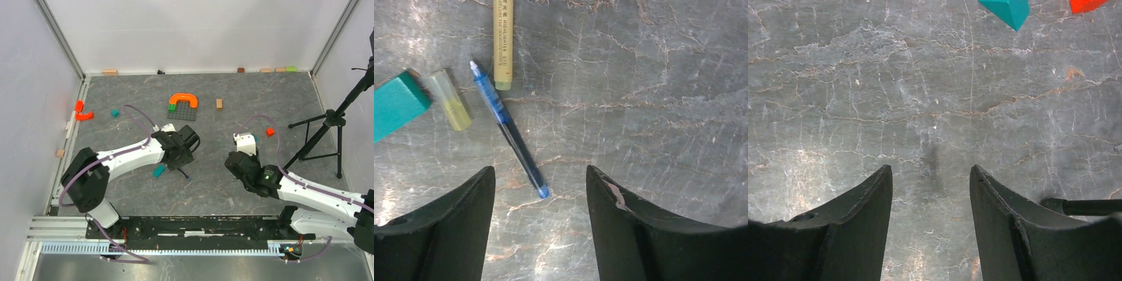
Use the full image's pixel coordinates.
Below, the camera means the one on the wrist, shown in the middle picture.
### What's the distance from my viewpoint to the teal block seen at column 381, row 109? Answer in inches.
Maybe 5.6 inches.

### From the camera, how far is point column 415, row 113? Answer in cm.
About 14.7 centimetres.

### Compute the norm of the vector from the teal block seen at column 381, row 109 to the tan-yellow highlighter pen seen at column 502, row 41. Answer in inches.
They're about 3.2 inches apart.

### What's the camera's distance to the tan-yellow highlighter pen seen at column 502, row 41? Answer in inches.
The tan-yellow highlighter pen seen at column 502, row 41 sits about 5.6 inches away.

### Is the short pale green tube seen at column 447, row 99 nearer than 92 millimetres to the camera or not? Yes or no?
No

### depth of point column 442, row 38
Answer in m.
0.143 metres, roughly.

